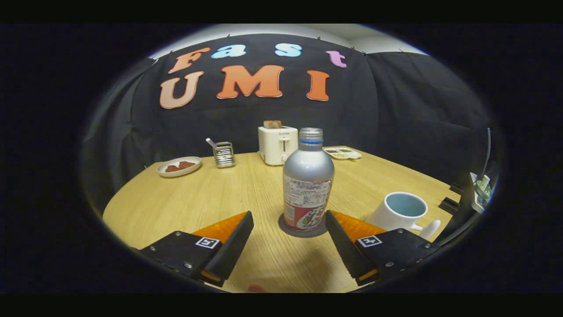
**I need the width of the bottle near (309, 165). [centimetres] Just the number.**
5.8

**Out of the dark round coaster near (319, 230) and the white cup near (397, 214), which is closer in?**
white cup

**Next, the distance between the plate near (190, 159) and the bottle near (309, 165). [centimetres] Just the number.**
56.6

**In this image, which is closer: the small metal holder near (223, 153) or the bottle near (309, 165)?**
bottle

